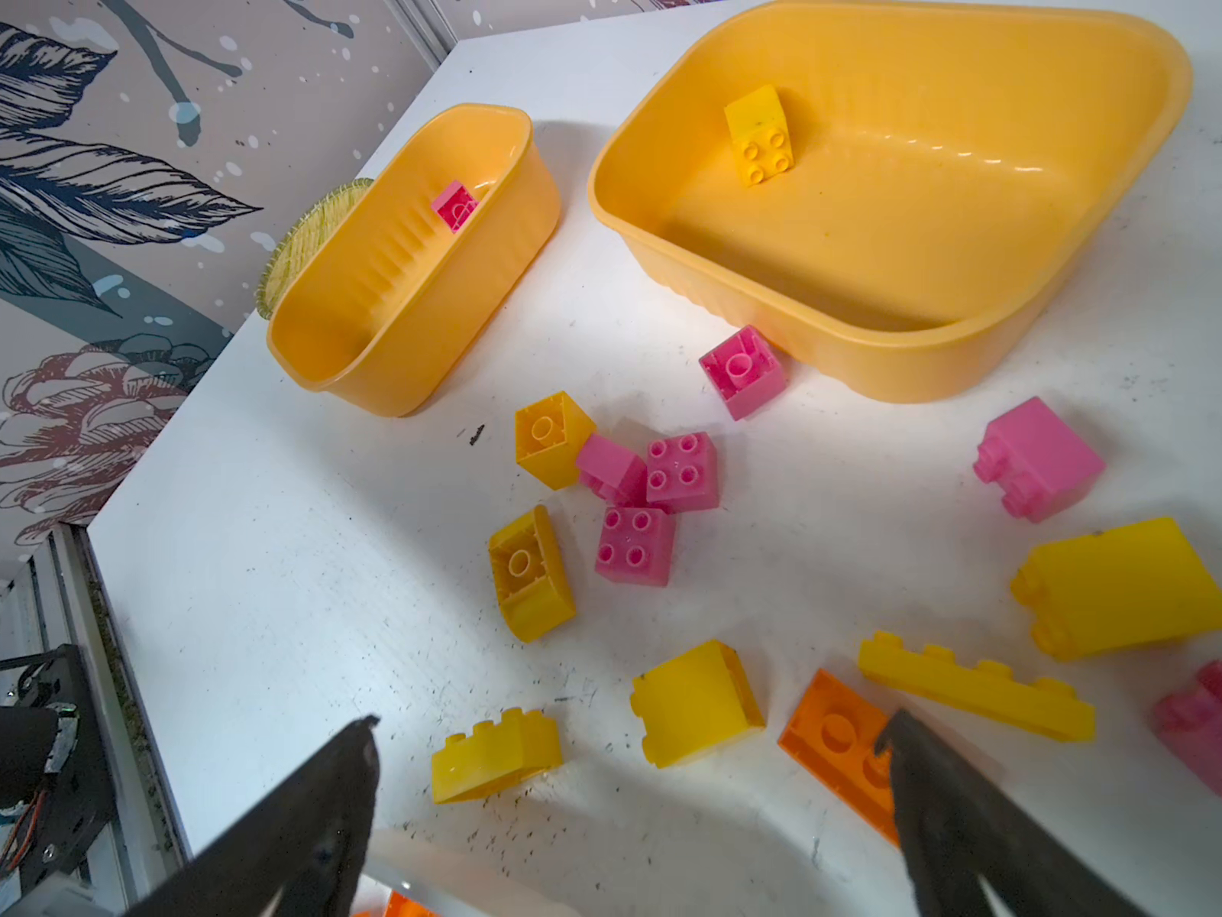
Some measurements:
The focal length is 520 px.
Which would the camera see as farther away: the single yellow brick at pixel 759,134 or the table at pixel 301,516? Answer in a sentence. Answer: The table is deeper.
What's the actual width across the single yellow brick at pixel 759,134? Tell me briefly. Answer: 0.032 meters or so.
